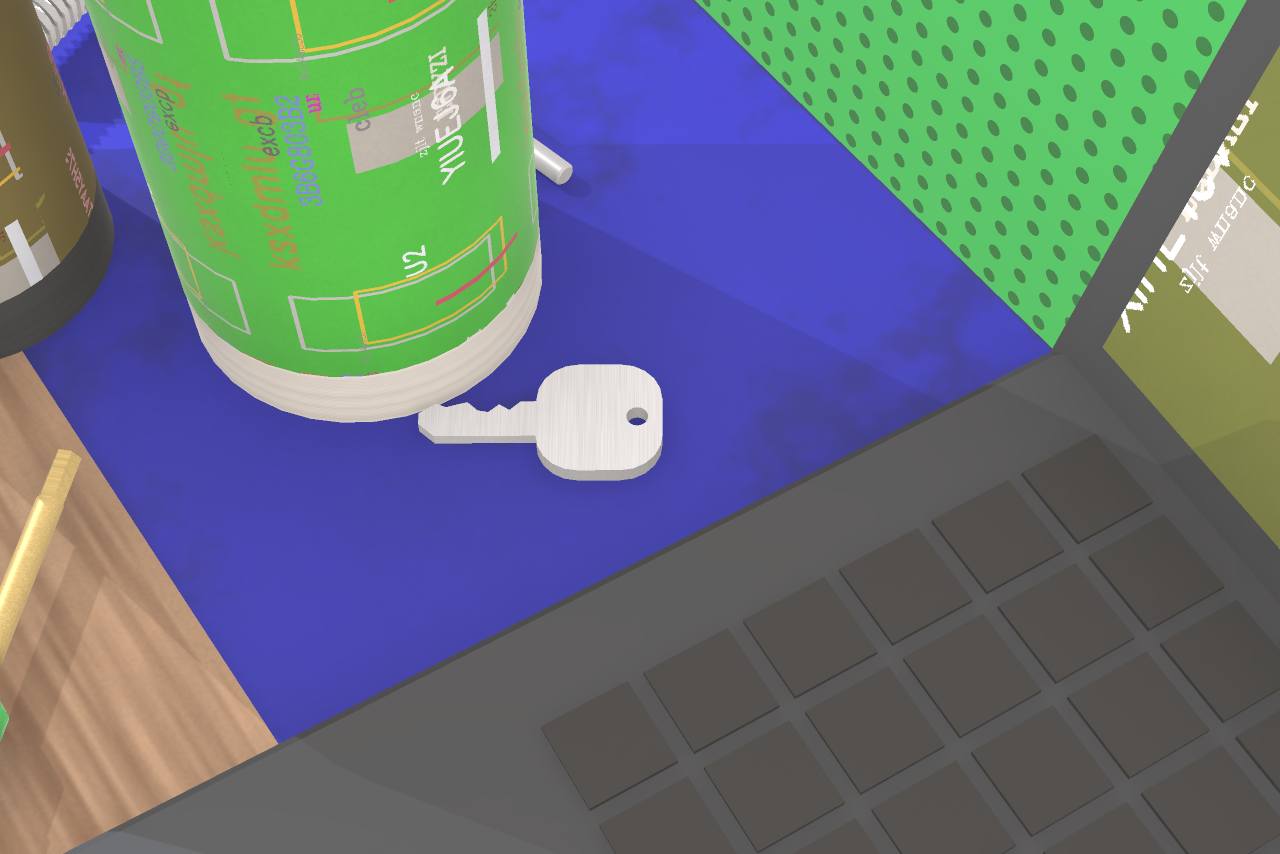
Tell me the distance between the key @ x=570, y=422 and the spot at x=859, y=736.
They're about 8.3 cm apart.
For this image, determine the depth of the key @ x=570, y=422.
I'd say 34.1 cm.
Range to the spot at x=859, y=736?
Roughly 29.6 cm.
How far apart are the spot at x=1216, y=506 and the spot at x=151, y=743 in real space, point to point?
Just about 18.4 cm.
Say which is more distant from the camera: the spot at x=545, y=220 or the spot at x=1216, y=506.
Farther: the spot at x=545, y=220
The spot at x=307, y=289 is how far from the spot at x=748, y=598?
Estimated: 9.0 cm.
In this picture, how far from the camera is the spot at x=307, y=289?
Its depth is about 31.1 cm.
